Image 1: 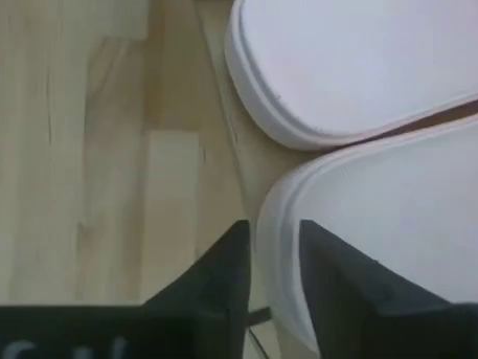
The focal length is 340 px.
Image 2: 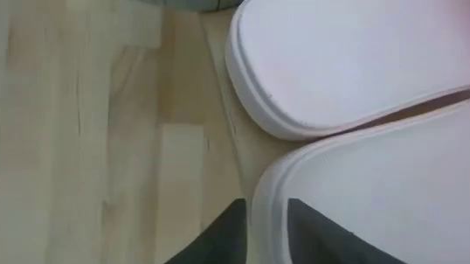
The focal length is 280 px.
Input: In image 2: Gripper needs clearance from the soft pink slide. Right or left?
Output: left
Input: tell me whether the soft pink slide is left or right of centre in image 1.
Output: right
